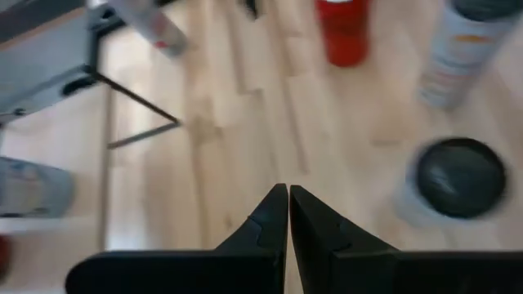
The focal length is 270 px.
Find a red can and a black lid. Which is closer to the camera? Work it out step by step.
Red can: at (344, 13), depth ~ 29.2 cm
Black lid: at (460, 171), depth ~ 17.0 cm
Comparison: 17.0 < 29.2
Closer to the camera: black lid
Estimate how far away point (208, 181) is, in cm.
40.8
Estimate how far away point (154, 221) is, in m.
0.42
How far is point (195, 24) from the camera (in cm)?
51.9
